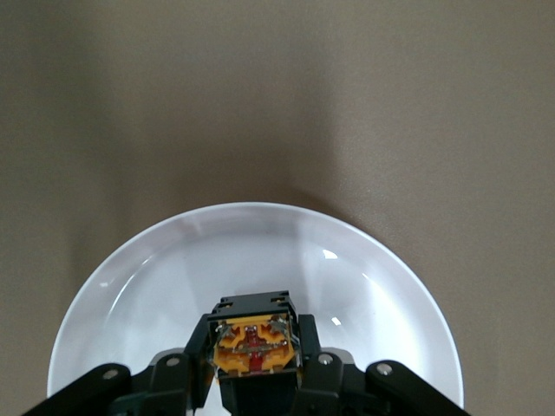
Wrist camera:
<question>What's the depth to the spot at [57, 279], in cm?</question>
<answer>Roughly 16.3 centimetres.</answer>
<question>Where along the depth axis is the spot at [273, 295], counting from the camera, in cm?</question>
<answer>Looks like 15.2 centimetres.</answer>
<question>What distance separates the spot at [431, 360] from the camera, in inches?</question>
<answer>6.1 inches from the camera.</answer>
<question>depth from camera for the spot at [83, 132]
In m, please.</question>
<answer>It's about 0.156 metres away.</answer>
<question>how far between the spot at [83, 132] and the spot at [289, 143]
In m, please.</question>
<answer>It's about 0.097 metres.</answer>
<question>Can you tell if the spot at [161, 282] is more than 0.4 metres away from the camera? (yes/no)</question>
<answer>No</answer>
